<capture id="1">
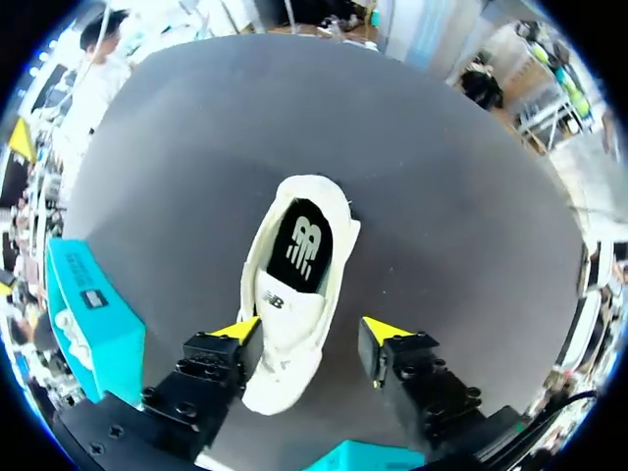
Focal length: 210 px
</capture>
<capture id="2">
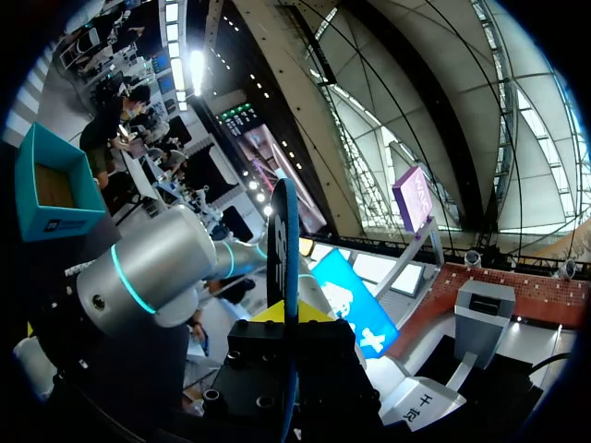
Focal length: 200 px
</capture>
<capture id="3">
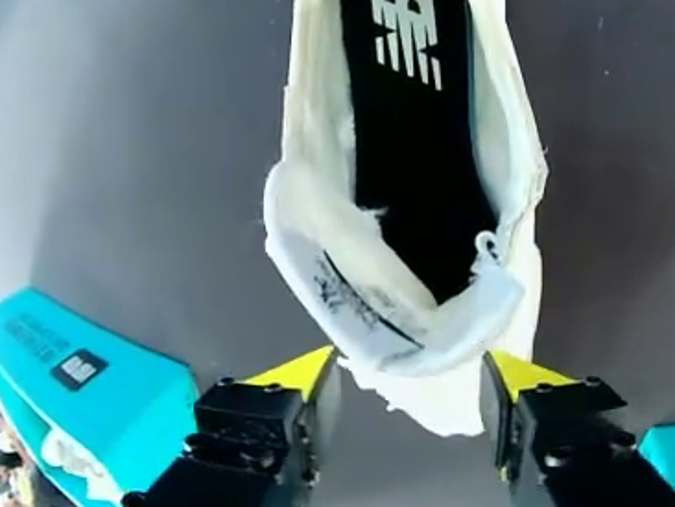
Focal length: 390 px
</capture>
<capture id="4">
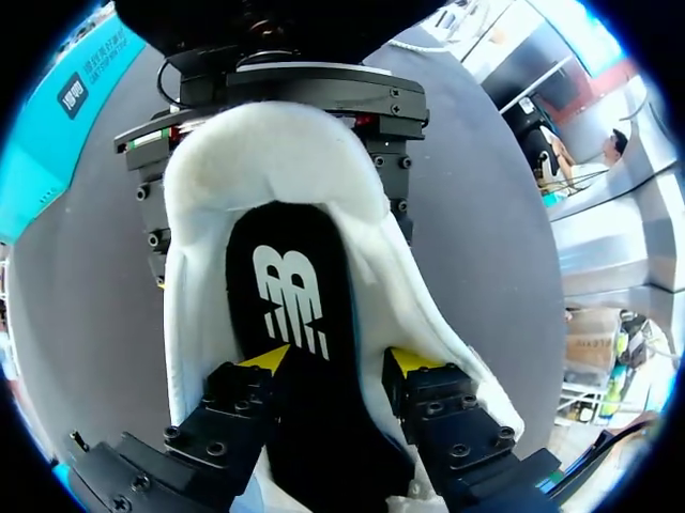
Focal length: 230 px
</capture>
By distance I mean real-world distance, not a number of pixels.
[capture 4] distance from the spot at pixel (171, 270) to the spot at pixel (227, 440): 2.0 in
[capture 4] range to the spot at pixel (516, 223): 8.3 in
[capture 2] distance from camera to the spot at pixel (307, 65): 157.1 in
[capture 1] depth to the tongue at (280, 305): 5.8 in
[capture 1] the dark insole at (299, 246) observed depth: 8.1 in
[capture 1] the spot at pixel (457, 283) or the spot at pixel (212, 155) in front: the spot at pixel (457, 283)
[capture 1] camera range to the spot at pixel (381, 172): 9.6 in
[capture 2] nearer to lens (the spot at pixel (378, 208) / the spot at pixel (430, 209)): the spot at pixel (430, 209)
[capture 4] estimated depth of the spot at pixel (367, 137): 3.2 in
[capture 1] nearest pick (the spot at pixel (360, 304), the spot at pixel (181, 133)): the spot at pixel (360, 304)
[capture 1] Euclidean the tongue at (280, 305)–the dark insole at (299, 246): 2.9 in
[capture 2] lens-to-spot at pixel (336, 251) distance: 56.1 in
